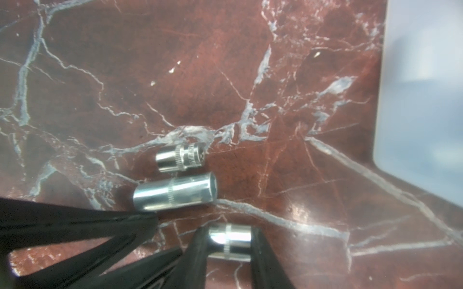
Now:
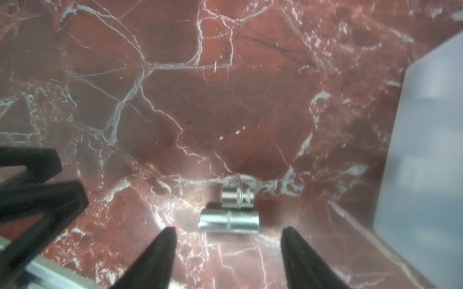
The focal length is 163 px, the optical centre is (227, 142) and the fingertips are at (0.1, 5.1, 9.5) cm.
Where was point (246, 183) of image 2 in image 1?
[195, 136]
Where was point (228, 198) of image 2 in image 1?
[165, 160]
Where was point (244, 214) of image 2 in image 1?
[194, 178]
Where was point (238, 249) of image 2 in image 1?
[199, 224]
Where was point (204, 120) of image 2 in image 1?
[128, 64]
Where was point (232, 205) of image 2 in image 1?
[172, 169]
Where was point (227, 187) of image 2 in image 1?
[166, 147]
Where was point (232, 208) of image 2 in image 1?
[176, 173]
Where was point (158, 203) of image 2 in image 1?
[93, 184]
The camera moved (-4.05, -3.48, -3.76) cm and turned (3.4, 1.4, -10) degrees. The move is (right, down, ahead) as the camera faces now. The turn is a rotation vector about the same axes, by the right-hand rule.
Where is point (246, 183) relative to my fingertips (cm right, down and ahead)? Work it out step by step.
Match in image 1: (195, 136)
Lens distortion: small
Without the rotation = (195, 136) rotated by (-3.4, -1.4, 10) degrees = (192, 140)
Shift in x = 192 - 246 = -54 px
Pixels from centre = 192 - 227 = -35 px
Depth = (focal length * move right - pixels from centre * move ahead) / shift = (163 * (-4.05) - (-35) * (-3.76)) / (-54) = (-660.15 - 131.6) / (-54) = -791.75 / (-54) = 14.7 cm
Right of the camera: about 1.8 cm
Down from the camera: about 3.5 cm
Offset = (right, down, depth) - fingertips = (1.8, 3.5, 14.7) - (0.1, 5.1, 9.5) = (1.7, -1.6, 5.2) cm
Is that point where the fingertips would close? no
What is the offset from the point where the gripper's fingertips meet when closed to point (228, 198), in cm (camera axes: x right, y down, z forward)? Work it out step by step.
Match in image 1: (165, 160)
Lens distortion: small
Without the rotation = (165, 160) rotated by (-3.4, -1.4, 10) degrees = (157, 158)
Shift in x = 157 - 228 = -71 px
Pixels from centre = 157 - 227 = -70 px
Depth = (focal length * move right - pixels from centre * move ahead) / shift = (163 * (-4.05) - (-70) * (-3.76)) / (-71) = (-660.15 - 263.2) / (-71) = -923.35 / (-71) = 13.0 cm
Right of the camera: about 0.1 cm
Down from the camera: about 4.2 cm
Offset = (right, down, depth) - fingertips = (0.1, 4.2, 13.0) - (0.1, 5.1, 9.5) = (0.0, -0.9, 3.5) cm
Is that point where the fingertips would close? no
